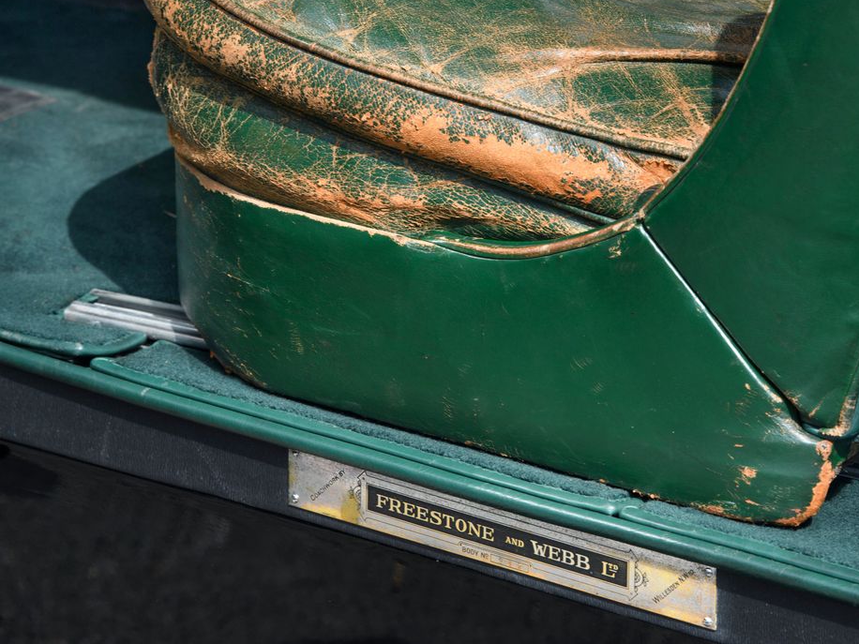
Q: The coachbuilder nameplate @ (504, 541) to the seat bolster @ (405, 111), how far? A rough figure will do.
A: 0.3 meters
Q: I need the length of the coachbuilder nameplate. A rough figure will do.
A: 0.3 meters
Q: How far away from the viewer does the seat bolster @ (405, 111) sit? A rough figure will do.
A: 1.2 meters
Q: Need to know how long the green painted seat side panel @ (498, 352) is before moving on. A rough figure will do.
A: 0.4 meters
